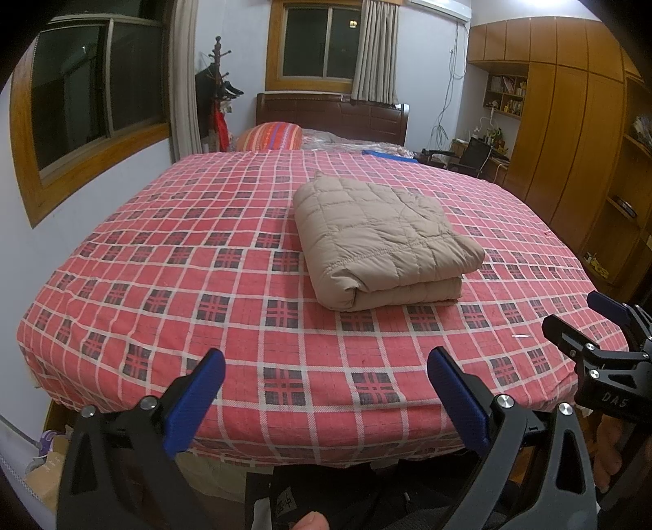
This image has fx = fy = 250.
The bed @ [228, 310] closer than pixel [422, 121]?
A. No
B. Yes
B
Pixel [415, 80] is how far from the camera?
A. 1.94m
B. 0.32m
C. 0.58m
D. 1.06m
A
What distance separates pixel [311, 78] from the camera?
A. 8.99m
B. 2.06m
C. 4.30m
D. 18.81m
B
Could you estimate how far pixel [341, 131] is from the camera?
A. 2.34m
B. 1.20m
A
